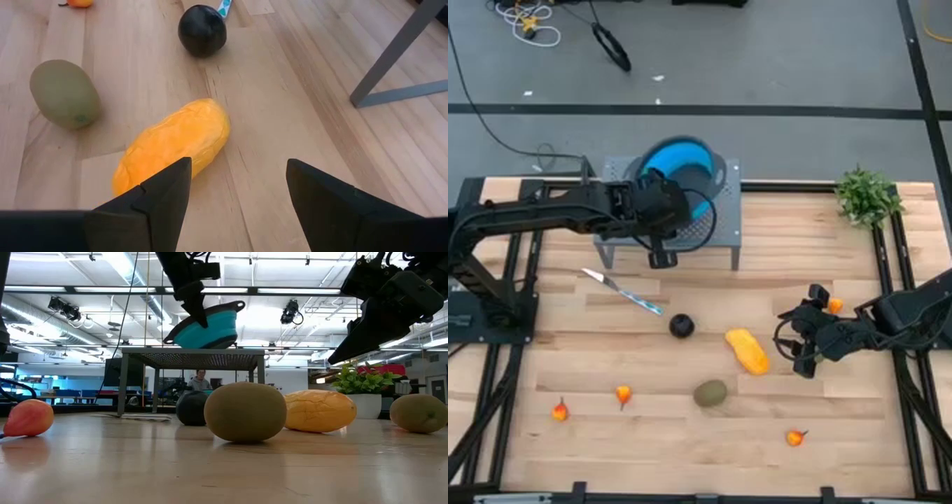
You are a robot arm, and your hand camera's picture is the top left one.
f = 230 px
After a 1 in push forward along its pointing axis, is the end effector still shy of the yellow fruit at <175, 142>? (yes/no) yes
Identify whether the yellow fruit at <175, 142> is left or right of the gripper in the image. left
